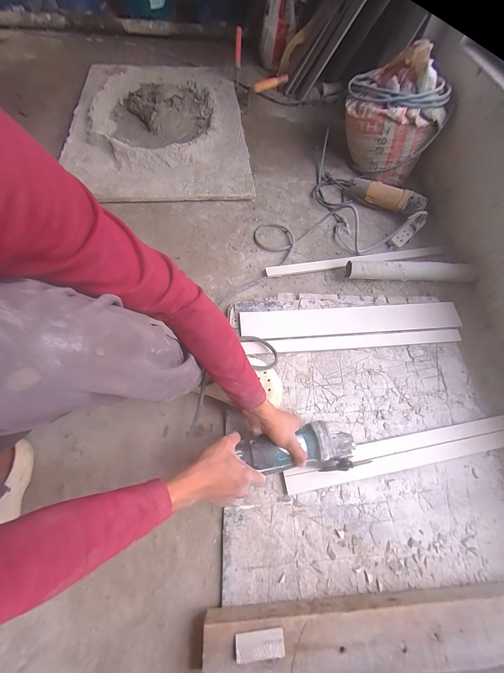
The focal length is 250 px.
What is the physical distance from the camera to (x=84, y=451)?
50.5cm

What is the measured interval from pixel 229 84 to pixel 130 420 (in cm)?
129.1

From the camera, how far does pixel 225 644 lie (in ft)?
1.21

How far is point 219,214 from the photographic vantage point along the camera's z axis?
2.615ft

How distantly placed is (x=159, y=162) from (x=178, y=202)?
14.6 cm

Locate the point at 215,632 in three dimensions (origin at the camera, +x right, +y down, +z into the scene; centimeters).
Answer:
(-5.5, 45.0, 37.5)

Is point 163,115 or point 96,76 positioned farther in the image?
point 96,76

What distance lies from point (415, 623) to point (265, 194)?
1061mm

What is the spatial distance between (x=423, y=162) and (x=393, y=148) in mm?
119

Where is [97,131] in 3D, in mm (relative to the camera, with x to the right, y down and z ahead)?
(-516, -684, 823)

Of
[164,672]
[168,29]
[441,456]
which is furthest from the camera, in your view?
[168,29]

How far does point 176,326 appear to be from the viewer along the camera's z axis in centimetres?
34.8

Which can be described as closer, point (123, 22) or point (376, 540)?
point (376, 540)

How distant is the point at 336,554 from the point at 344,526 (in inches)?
1.87

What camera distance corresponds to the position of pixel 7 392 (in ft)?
0.46

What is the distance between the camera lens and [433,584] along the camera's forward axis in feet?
1.44

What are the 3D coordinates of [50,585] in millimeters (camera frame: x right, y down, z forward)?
(-197, 243, 240)

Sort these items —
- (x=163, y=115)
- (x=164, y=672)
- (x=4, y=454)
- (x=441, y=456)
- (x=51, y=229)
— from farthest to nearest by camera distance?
(x=163, y=115) → (x=441, y=456) → (x=4, y=454) → (x=164, y=672) → (x=51, y=229)

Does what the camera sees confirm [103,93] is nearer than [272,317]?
No

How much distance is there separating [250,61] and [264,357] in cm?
119.3

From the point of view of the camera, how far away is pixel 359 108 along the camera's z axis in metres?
0.75

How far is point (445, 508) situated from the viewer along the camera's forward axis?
49.0 cm

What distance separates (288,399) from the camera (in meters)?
0.57
